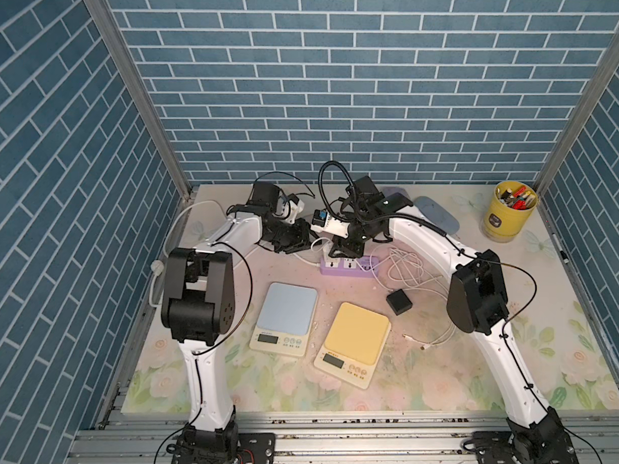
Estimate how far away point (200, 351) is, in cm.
57.5
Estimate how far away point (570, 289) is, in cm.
100.5
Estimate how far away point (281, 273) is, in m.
1.034
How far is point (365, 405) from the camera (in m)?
0.814
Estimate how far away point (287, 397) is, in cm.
82.6
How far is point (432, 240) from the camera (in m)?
0.673
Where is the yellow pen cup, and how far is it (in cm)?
(511, 207), 99.0 cm
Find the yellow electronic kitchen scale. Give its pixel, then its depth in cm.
(349, 352), 86.2 cm
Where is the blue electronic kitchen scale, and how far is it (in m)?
(285, 319), 0.908 m
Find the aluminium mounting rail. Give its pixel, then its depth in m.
(372, 441), 0.778 m
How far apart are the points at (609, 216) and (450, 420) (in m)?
0.644
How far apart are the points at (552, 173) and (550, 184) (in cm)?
4.0
